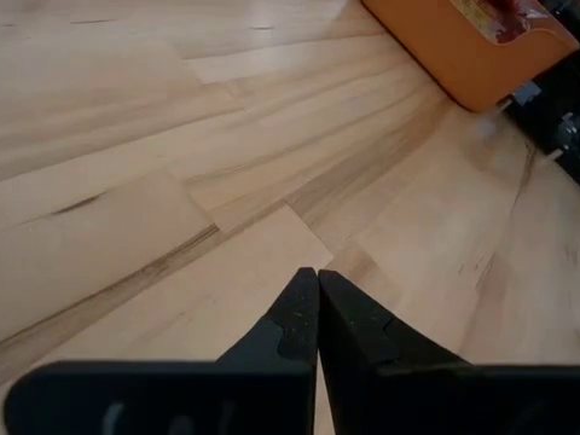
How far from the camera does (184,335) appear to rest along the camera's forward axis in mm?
153

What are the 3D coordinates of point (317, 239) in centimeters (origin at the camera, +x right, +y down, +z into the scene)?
(1.6, 1.3, 22.5)

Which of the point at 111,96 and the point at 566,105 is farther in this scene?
the point at 566,105

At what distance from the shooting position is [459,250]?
0.303m

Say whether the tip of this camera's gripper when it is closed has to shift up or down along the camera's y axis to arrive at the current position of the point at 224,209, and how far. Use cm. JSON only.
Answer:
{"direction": "up", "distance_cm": 2.4}

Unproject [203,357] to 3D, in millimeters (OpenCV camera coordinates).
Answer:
(-34, 55, 152)

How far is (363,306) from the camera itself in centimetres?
8.0

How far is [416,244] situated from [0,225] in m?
0.238

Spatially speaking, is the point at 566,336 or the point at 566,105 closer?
the point at 566,336

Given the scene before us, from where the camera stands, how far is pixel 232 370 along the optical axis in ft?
0.114

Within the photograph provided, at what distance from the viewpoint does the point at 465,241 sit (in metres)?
0.317

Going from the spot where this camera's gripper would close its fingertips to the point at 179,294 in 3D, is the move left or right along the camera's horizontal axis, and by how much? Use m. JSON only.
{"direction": "left", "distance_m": 0.055}

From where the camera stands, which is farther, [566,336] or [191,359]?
[566,336]

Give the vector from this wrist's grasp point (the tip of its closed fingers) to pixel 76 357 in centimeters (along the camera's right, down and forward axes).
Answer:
(-8.0, 2.7, 2.0)

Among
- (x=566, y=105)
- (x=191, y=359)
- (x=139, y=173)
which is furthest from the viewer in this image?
(x=566, y=105)

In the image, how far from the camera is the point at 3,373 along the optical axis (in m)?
0.117

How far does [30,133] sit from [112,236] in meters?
0.059

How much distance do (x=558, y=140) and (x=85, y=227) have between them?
664 millimetres

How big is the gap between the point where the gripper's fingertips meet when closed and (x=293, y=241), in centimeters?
10.5

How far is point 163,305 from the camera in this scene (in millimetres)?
156

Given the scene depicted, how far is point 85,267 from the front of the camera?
147 millimetres

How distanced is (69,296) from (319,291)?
10.1 cm

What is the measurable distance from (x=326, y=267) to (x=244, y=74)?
6.13 inches

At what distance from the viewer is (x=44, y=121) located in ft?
0.568

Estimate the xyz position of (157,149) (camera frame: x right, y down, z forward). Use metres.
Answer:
(-0.068, -0.035, 0.199)

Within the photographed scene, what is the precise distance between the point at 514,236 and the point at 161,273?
341mm

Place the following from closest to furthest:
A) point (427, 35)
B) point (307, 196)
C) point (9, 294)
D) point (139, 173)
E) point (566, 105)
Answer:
point (9, 294), point (139, 173), point (307, 196), point (427, 35), point (566, 105)
